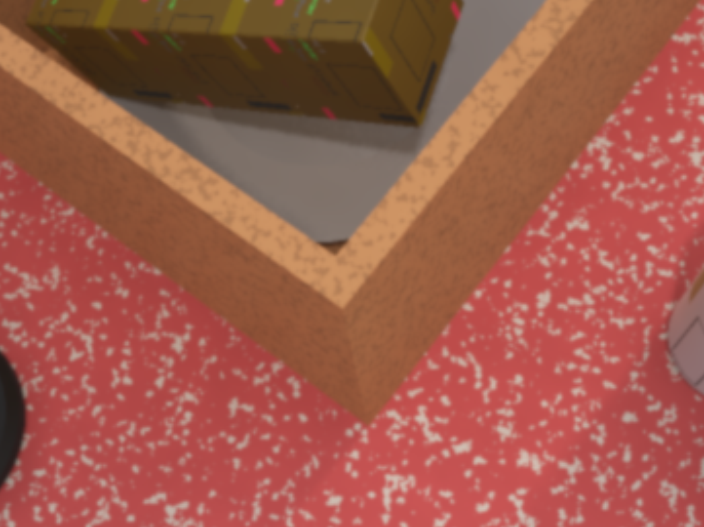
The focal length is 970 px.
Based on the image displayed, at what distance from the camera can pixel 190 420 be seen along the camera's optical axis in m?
0.484

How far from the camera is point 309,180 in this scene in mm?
521

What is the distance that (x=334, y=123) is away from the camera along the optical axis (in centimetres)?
53.7

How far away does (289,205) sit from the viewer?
508 mm

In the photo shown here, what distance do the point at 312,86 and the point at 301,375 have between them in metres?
0.144

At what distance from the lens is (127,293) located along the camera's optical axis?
514 mm

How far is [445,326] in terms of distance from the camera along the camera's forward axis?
0.493 metres

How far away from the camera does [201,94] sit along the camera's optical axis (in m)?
0.487

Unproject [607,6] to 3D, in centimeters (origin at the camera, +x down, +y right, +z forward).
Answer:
(-9.9, 9.9, 38.5)

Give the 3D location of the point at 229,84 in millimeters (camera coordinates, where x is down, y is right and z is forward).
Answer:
(-84, -58, 465)

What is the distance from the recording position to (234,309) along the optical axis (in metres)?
0.458

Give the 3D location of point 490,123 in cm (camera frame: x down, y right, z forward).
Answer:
(-4.8, 4.8, 34.4)

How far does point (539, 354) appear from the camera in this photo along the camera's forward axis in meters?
0.485
